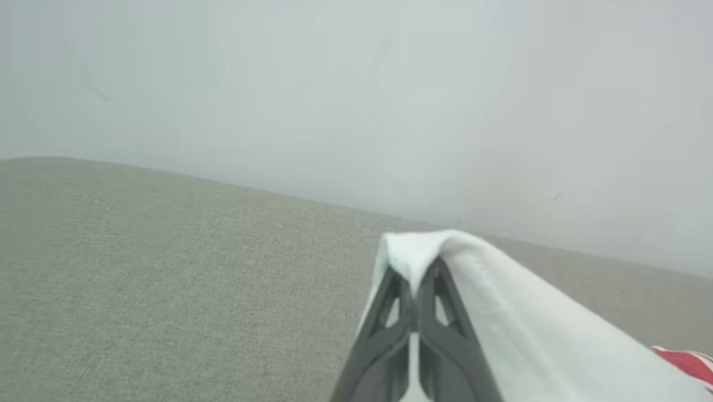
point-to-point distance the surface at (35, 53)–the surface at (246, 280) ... 41.8 cm
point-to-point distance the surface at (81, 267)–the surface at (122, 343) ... 7.9 cm
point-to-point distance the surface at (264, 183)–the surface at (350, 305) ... 32.6 cm
